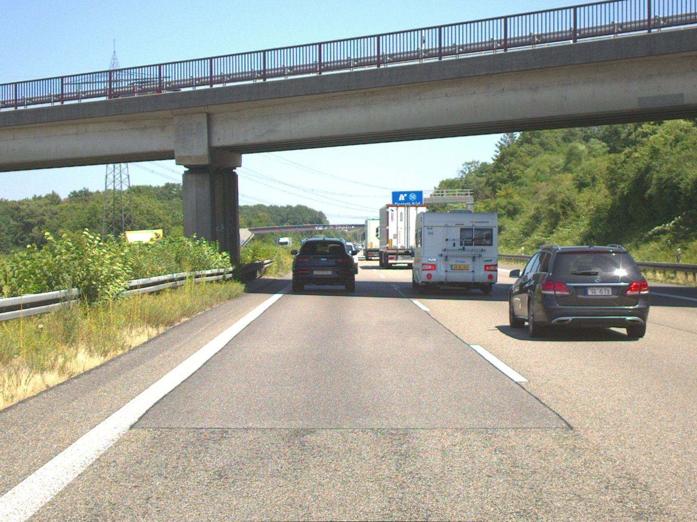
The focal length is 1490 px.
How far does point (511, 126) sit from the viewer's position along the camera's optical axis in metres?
46.9

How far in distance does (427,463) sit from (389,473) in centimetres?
55

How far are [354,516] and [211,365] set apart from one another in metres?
10.3

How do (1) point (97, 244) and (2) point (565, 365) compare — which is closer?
(2) point (565, 365)

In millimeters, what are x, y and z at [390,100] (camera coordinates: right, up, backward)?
(1256, 4724, -44049)

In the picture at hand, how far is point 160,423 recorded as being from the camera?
12.7m

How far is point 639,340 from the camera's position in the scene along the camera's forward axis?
23446 mm

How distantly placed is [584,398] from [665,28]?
79.2 feet

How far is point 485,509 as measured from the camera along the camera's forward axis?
8594mm

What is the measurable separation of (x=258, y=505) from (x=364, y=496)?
2.38 ft

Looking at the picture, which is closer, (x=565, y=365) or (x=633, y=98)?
(x=565, y=365)

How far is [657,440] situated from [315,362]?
7.89 metres

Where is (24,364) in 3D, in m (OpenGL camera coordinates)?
(-3.28, -1.04, -15.15)

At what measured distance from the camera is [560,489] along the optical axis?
9.34m

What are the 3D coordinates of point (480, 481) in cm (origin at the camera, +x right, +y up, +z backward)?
(86, -142, -968)

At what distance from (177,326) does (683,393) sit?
13582mm

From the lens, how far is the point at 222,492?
9138 mm

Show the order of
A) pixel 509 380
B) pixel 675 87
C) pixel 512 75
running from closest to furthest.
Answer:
pixel 509 380 < pixel 675 87 < pixel 512 75

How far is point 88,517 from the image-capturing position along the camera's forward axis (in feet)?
27.0

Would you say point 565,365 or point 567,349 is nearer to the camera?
point 565,365

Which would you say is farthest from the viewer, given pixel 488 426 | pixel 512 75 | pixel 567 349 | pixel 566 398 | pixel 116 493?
pixel 512 75

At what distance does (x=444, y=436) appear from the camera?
11.8 meters

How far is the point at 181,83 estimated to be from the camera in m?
49.4
